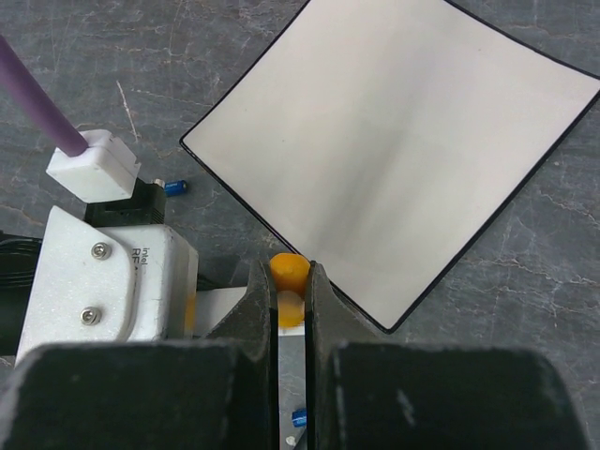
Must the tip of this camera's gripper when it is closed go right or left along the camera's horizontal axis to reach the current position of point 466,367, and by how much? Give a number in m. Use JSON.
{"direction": "right", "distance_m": 0.017}

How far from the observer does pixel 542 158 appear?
0.24 metres

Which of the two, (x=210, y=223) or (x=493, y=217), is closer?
(x=493, y=217)

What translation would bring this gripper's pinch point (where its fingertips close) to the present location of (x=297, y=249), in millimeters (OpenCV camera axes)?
(2, -1, 117)

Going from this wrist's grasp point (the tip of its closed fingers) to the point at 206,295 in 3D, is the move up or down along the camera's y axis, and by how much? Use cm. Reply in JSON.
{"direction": "down", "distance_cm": 3.3}

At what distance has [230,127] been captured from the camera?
28.8 cm

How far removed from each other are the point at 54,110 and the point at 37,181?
0.31 meters

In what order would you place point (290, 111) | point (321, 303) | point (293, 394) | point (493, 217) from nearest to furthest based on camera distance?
point (321, 303)
point (493, 217)
point (293, 394)
point (290, 111)

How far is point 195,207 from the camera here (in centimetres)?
30.3

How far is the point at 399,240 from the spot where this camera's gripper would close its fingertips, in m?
0.13

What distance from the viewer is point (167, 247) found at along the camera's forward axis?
118 mm

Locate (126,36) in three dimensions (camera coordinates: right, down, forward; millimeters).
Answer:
(-165, -181, 346)

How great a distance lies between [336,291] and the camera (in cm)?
26.0

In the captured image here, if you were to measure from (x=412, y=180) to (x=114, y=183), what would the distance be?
0.665 ft

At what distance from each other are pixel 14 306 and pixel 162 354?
6.40 inches

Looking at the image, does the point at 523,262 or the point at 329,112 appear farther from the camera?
the point at 329,112

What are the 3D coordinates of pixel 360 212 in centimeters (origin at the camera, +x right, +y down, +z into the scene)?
(4.5, -0.9, 26.4)

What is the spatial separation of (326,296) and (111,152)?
3.08 inches

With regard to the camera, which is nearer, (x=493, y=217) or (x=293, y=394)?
(x=493, y=217)

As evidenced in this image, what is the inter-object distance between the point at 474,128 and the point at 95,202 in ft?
0.79

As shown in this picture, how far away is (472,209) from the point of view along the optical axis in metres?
0.24

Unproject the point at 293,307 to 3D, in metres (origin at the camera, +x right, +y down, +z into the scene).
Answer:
(-0.002, 0.031, 0.141)

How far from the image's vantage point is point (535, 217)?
0.25m

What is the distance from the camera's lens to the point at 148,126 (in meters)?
0.33

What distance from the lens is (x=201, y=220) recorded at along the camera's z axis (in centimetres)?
30.0

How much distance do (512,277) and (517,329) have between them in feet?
0.11

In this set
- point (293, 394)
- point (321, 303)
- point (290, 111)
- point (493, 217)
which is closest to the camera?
point (321, 303)
